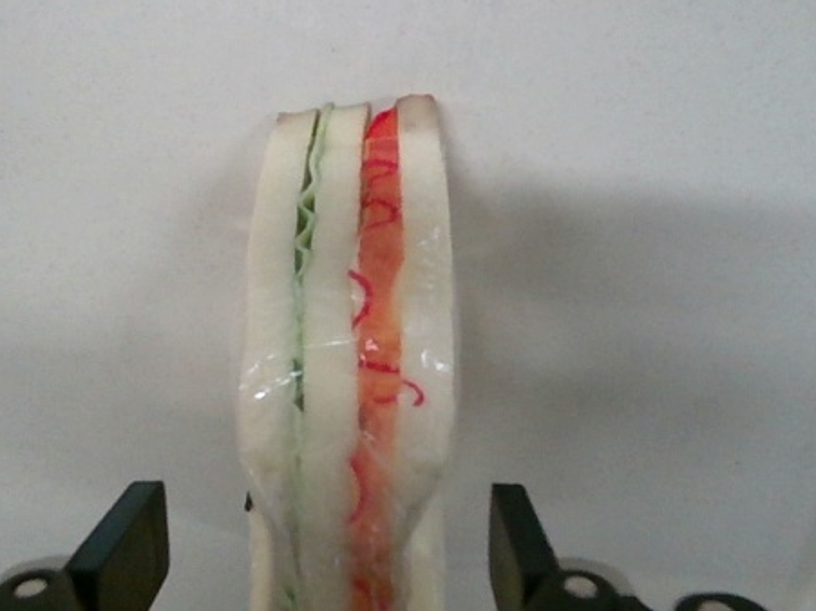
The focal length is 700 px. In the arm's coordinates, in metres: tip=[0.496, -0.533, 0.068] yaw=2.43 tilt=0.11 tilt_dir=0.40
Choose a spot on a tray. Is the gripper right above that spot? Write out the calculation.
Tray: at (702, 116)
Where the gripper would land: (332, 505)
Offset right in the image ~ 0.101 m
Offset up in the image ~ 0.084 m
Image right, in the arm's axes = (cos(yaw), sin(yaw)) = (cos(2.43), sin(2.43)) = (-0.757, 0.653)
Image up, in the arm's axes = (-sin(yaw), cos(yaw)) = (-0.653, -0.757)
Move = offset right * image right + offset up * image up = 0.101 * (-0.757, 0.653) + 0.084 * (-0.653, -0.757) = (-0.131, 0.002) m
New position = tip + move = (0.496, -0.533) + (-0.131, 0.002) = (0.365, -0.531) m
Length of the move = sqrt((-0.131)**2 + 0.002**2) = 0.131 m
Lined up (within 0.02 m)? 0.131 >= 0.02, so no
